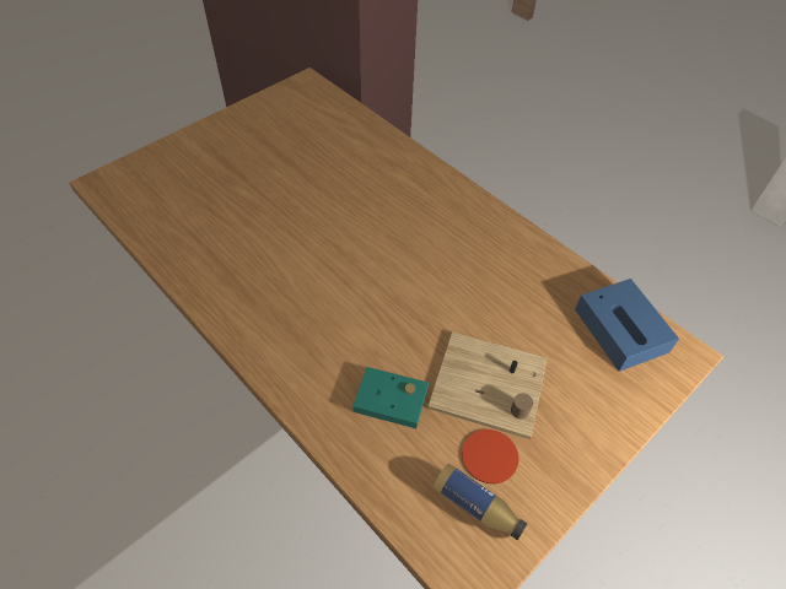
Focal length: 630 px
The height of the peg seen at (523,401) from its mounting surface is 35 millimeters.
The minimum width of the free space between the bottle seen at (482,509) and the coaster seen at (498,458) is 20 millimeters.
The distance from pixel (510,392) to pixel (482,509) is 237 millimeters.
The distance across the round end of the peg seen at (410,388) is 18 millimeters.
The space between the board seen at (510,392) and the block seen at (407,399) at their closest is 10 millimeters.
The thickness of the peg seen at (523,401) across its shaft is 33 millimeters.
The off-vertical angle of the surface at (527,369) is 88 degrees.
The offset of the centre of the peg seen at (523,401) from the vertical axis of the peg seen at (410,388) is 197 millimeters.
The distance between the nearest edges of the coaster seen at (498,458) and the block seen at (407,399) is 86 millimeters.
